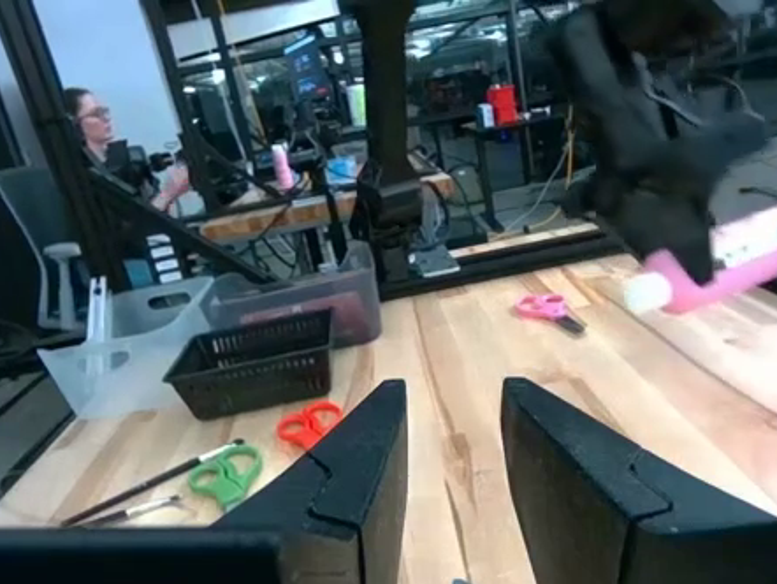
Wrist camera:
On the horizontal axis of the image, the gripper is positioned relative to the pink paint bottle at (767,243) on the left.
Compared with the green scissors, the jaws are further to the right in the image.
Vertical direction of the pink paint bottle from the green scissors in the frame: up
